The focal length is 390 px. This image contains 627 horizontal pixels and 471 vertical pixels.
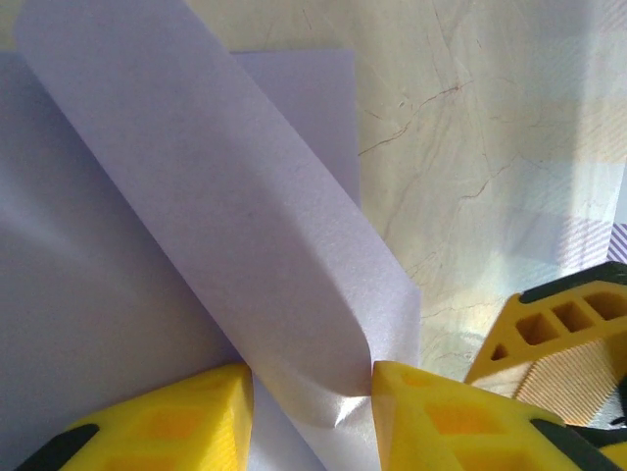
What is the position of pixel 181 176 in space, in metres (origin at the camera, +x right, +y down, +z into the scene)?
(-0.021, -0.010, 0.065)

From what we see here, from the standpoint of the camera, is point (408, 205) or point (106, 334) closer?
point (106, 334)

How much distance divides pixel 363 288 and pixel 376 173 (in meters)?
0.043

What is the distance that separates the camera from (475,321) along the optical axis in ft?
0.668

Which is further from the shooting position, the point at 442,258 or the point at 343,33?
the point at 442,258

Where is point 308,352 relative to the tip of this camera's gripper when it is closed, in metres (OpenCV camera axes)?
(-0.001, -0.010, -0.009)

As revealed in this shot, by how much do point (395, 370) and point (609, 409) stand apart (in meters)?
0.109

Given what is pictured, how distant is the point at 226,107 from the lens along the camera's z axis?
0.067 metres

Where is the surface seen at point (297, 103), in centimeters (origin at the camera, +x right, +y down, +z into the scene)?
(-0.2, -3.1, 9.0)

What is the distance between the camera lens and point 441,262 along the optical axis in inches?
6.32

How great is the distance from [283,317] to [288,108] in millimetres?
47

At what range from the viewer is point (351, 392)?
0.092 metres

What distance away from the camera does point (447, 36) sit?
0.428 ft

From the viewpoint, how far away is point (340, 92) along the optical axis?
9.9cm

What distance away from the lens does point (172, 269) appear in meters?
0.076

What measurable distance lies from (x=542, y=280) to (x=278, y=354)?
28.0cm

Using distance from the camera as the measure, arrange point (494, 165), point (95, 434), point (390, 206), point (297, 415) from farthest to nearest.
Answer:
point (494, 165)
point (390, 206)
point (297, 415)
point (95, 434)

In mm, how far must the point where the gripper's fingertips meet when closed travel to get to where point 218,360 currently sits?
23

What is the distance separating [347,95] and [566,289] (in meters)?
0.099

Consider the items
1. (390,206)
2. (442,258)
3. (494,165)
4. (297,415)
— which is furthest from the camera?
(494,165)

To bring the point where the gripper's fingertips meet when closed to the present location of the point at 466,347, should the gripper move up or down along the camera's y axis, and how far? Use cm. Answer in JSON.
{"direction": "down", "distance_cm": 2.3}

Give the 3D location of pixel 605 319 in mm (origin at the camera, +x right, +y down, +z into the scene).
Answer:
(96, 27, 123)

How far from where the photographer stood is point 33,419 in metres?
0.063

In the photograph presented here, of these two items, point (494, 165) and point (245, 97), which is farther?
point (494, 165)

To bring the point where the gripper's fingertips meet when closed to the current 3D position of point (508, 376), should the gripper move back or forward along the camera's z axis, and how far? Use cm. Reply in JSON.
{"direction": "forward", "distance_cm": 2.4}

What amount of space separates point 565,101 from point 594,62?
6.6 centimetres

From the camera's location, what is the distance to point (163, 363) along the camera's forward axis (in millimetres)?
78
